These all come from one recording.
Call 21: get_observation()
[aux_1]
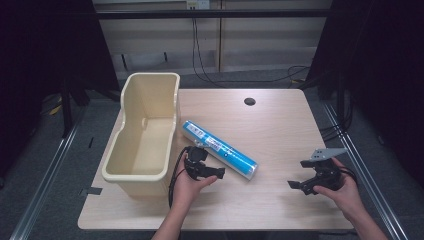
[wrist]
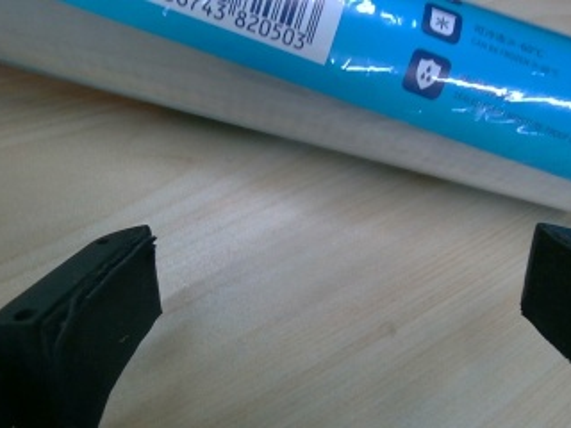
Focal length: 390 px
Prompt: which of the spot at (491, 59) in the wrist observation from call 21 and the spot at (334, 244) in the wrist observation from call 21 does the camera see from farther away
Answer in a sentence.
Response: Looking at the spot at (491, 59) in the wrist observation from call 21 and the spot at (334, 244) in the wrist observation from call 21, the one further back is the spot at (334, 244) in the wrist observation from call 21.

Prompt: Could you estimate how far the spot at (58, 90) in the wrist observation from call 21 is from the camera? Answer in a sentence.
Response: The z-distance from the camera to the spot at (58, 90) in the wrist observation from call 21 is 14.7 cm.

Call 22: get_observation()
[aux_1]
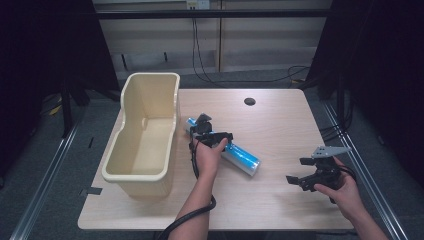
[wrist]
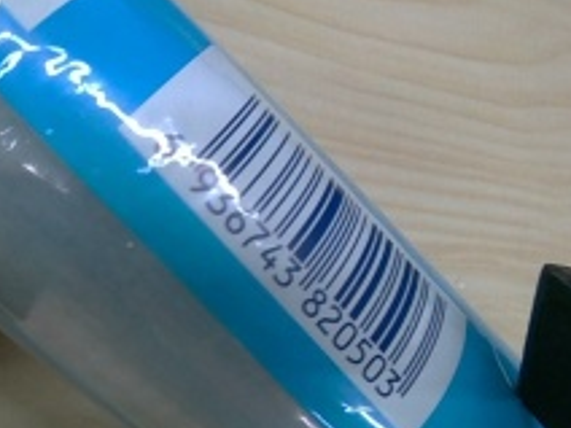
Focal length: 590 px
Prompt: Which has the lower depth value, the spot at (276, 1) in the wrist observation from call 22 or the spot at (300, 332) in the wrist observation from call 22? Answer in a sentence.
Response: Checking the spot at (276, 1) in the wrist observation from call 22 against the spot at (300, 332) in the wrist observation from call 22, the one with less depth is the spot at (300, 332) in the wrist observation from call 22.

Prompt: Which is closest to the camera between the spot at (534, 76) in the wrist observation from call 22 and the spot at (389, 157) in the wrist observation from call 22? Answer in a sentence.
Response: When the spot at (534, 76) in the wrist observation from call 22 and the spot at (389, 157) in the wrist observation from call 22 are compared by distance to the camera, the closer is the spot at (389, 157) in the wrist observation from call 22.

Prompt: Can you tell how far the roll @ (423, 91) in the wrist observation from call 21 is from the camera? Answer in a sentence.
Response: Looking through the camera, the roll @ (423, 91) in the wrist observation from call 21 is about 11.6 cm away.

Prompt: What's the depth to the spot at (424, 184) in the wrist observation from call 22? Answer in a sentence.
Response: By my estimate, the spot at (424, 184) in the wrist observation from call 22 is 18.5 cm from the camera.

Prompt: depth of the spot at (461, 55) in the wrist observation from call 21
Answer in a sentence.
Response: The scene depth at the spot at (461, 55) in the wrist observation from call 21 is 11.4 cm.

